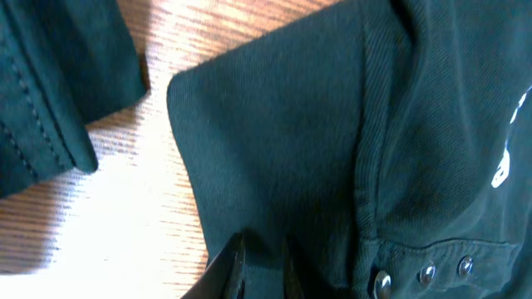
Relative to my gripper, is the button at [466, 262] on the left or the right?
My answer: right.
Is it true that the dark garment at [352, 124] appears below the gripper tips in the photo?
No.
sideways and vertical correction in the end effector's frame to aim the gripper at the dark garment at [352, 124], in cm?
It's 2.7 centimetres right and 4.3 centimetres up in the gripper's frame.
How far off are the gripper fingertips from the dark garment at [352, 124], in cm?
Close to 5.1 centimetres.
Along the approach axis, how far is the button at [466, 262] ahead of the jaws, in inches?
0.9 inches ahead.
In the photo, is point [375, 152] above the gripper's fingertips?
Yes.
